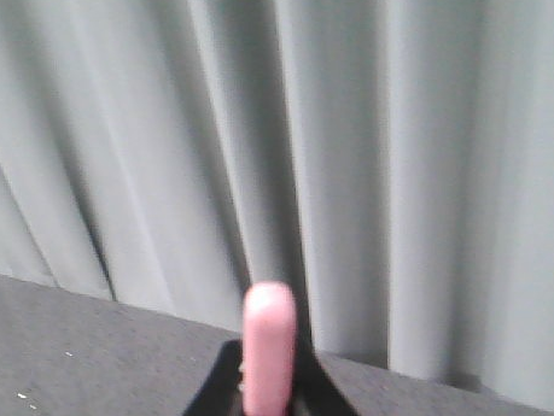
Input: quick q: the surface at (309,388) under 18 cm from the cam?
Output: yes
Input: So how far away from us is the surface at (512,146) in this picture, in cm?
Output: approximately 47.5 cm
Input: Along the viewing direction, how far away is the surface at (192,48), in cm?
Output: approximately 55.6 cm
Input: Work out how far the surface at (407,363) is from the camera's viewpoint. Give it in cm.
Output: approximately 60.2 cm
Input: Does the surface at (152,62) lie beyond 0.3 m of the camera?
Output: yes
